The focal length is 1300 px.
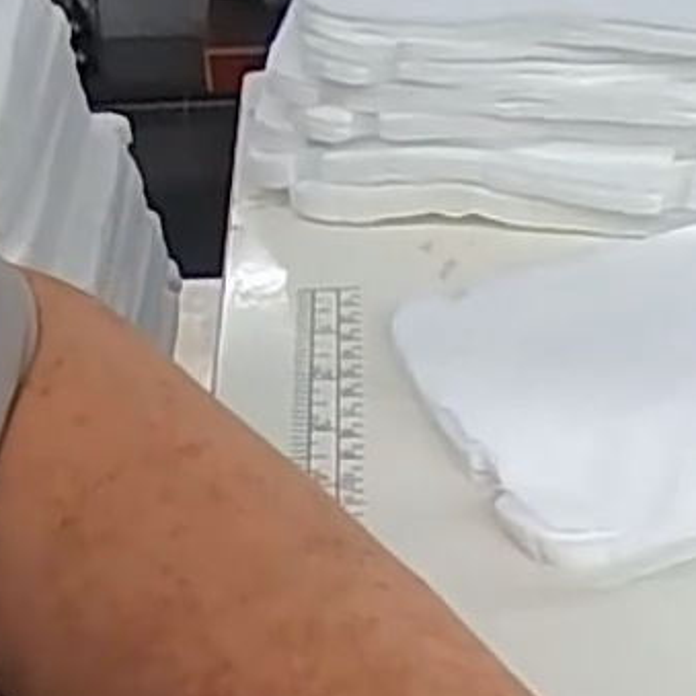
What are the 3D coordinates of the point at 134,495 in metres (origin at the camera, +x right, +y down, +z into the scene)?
(-0.047, 0.033, 0.291)

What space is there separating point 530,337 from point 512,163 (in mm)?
84

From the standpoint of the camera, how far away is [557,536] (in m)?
0.367

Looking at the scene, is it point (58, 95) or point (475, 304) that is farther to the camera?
point (58, 95)

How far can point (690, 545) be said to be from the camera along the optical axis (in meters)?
0.369

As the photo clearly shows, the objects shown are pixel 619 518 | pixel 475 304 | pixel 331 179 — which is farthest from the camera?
pixel 331 179

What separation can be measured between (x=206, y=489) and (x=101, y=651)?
4.1 centimetres

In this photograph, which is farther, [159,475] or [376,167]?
[376,167]

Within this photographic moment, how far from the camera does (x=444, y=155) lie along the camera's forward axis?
483mm

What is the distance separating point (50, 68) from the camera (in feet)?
2.187

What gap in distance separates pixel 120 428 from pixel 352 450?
5.06 inches

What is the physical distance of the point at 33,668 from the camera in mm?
296

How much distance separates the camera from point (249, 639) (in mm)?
274

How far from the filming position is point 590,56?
0.457 m

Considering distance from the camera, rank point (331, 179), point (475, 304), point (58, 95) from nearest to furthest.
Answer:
point (475, 304) → point (331, 179) → point (58, 95)

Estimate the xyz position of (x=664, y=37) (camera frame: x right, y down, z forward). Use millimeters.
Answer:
(109, -107, 447)

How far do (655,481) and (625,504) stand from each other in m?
0.013

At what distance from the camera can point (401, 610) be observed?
28.4 cm

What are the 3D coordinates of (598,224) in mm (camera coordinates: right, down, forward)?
(94, -46, 486)

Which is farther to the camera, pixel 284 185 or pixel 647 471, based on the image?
pixel 284 185

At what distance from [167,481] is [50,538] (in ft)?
0.091

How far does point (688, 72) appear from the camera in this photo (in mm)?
456

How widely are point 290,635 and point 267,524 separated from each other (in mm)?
27
